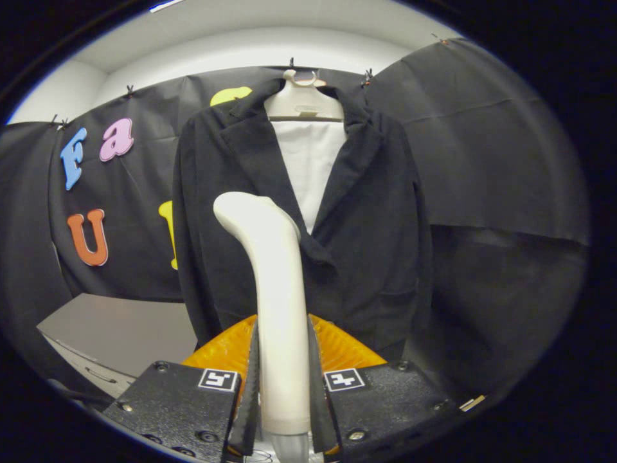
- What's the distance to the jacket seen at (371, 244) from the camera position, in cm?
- 30.6 centimetres
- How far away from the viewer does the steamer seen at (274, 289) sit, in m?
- 0.118 metres
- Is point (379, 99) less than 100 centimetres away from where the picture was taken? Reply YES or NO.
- YES
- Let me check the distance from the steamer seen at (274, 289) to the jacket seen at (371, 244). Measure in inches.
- 8.7 inches
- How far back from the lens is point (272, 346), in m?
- 0.097 metres
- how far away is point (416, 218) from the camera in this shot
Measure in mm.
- 333 millimetres
